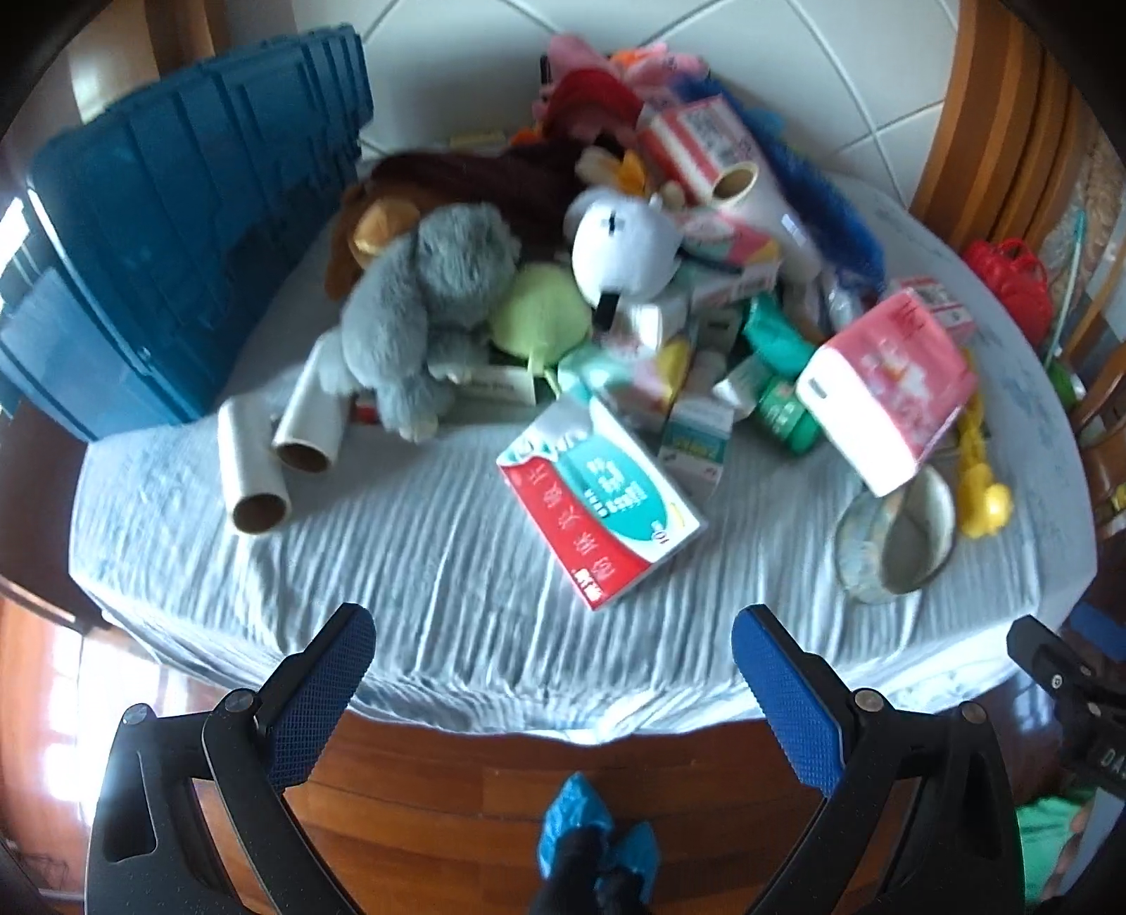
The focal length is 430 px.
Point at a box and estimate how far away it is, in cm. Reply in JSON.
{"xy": [604, 506], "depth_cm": 21.1}
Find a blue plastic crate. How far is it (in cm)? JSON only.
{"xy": [252, 169], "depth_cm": 24.2}
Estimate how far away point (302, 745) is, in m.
0.067
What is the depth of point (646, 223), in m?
0.172
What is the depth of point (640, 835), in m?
0.666
